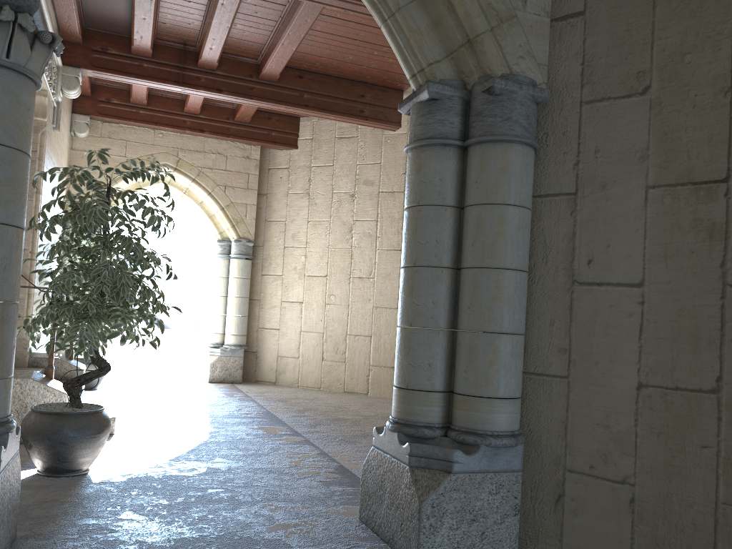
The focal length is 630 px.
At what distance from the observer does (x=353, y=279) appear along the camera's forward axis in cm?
747

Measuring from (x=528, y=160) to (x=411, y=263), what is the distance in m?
0.57

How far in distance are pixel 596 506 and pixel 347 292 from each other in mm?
5434

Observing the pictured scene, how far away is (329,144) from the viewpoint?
7697 millimetres

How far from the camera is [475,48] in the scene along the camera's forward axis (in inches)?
91.2

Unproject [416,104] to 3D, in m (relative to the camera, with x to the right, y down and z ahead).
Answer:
(0.19, -0.77, 2.45)

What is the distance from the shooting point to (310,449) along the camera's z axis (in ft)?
13.3

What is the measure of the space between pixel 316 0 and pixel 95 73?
2649 millimetres

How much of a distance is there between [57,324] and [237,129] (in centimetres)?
502

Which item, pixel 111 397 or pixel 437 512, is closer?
pixel 437 512

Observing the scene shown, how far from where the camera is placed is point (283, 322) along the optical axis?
7.82 meters

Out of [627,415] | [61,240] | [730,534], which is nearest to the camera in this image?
[730,534]

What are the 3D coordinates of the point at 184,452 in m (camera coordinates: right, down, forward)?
(-1.07, 0.88, 3.73)

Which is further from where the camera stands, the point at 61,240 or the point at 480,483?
the point at 61,240

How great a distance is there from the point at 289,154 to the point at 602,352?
629 centimetres

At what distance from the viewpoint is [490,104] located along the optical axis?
7.57ft

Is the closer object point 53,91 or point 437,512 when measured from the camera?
point 437,512

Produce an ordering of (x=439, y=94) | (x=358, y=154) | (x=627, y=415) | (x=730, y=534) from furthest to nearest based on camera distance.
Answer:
(x=358, y=154), (x=439, y=94), (x=627, y=415), (x=730, y=534)

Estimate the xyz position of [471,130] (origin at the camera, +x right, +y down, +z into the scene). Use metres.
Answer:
(0.39, -0.65, 2.37)

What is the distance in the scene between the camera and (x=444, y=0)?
230 centimetres

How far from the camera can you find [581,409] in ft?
7.48

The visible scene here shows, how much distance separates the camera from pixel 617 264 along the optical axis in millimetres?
2228

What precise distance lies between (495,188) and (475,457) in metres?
0.96
